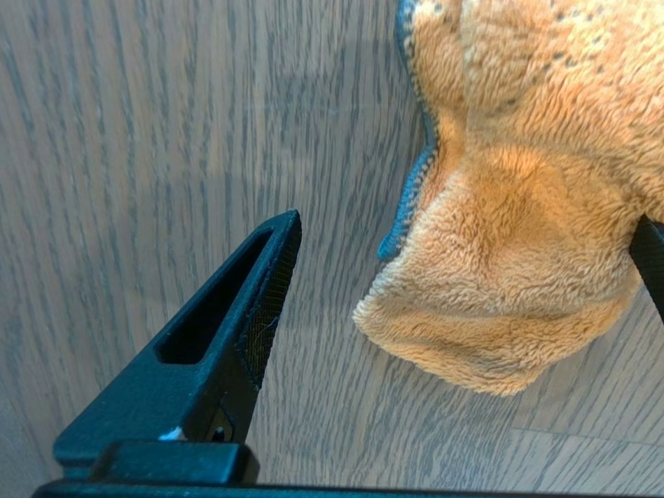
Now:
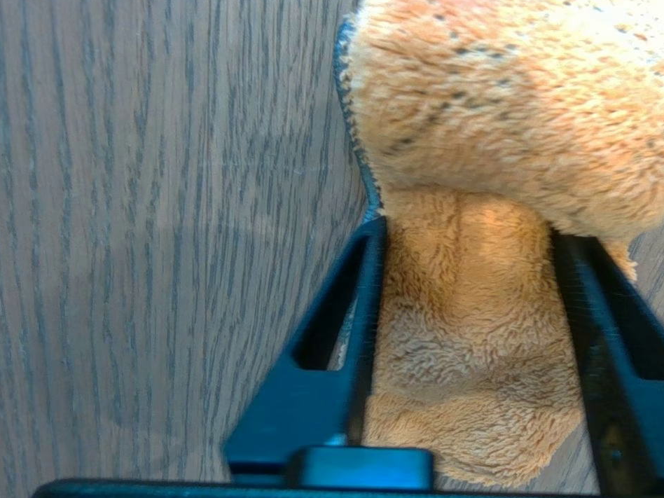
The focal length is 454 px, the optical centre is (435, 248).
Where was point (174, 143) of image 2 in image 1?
[220, 89]
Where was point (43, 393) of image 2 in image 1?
[122, 315]
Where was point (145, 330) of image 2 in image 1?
[204, 258]
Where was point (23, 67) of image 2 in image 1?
[85, 22]
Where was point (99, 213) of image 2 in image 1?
[159, 155]
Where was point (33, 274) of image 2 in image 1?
[106, 211]
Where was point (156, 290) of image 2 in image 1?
[212, 222]
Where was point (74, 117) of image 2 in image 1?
[132, 67]
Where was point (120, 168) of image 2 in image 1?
[175, 113]
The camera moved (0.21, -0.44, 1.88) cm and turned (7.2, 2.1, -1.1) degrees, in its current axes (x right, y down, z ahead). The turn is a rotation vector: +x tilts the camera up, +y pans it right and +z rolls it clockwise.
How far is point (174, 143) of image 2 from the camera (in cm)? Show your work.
Match in image 1: (220, 89)
Lens distortion: small
Without the rotation = (220, 89) rotated by (-7.2, -2.1, 1.1) degrees = (210, 144)
Shift in x = 210 - 174 = 36 px
Pixels from centre = 210 - 435 = -225 px
Depth = (focal length * move right - pixels from centre * move ahead) / shift = (454 * 0.21 - (-225) * 1.88) / 36 = (95.34 - (-423)) / 36 = 518.34 / 36 = 14.4 cm
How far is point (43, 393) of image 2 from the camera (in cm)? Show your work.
Match in image 1: (122, 315)
Lens distortion: small
Without the rotation = (122, 315) rotated by (-7.2, -2.1, 1.1) degrees = (86, 371)
Shift in x = 86 - 43 = 43 px
Pixels from centre = 86 - 435 = -349 px
Depth = (focal length * move right - pixels from centre * move ahead) / shift = (454 * 0.21 - (-349) * 1.88) / 43 = (95.34 - (-656.12)) / 43 = 751.46 / 43 = 17.5 cm
